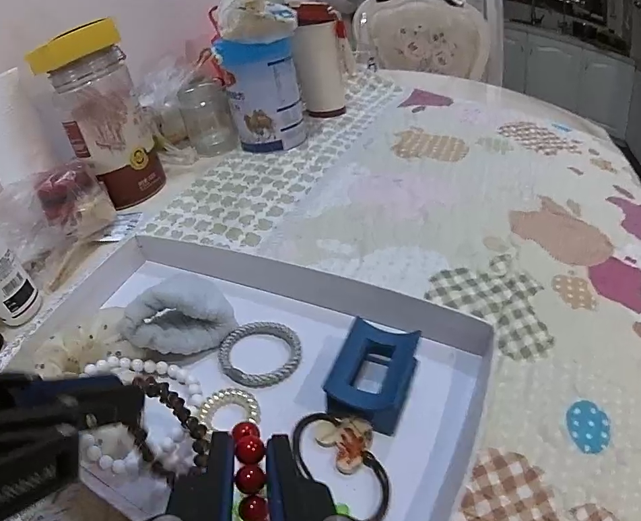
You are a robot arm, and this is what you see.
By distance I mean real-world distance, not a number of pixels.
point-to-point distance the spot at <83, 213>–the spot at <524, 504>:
492 mm
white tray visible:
YES
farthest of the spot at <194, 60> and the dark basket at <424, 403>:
not in view
